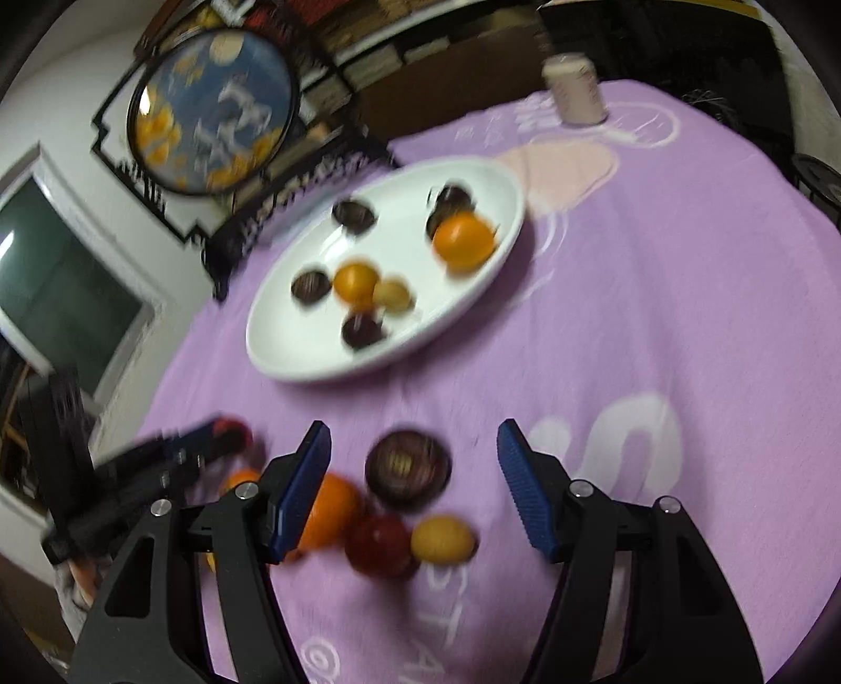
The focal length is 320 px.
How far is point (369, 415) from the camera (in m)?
0.19
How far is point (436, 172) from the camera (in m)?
0.29
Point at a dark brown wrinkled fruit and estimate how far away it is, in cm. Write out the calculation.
Pixel: (310, 285)
Opposite edges: (294, 297), (327, 275)
Apparent size = √((327 − 294)² + (297 − 275)²) = 40 px
True size ≈ 3.6 cm
Distance from the camera = focal length × true size ÷ apparent size = 320 × 3.6 ÷ 40 = 28.8 cm
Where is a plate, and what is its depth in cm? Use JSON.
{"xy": [293, 343], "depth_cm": 26.0}
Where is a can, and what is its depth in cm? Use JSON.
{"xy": [588, 103], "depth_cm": 25.7}
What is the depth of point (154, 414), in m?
0.39
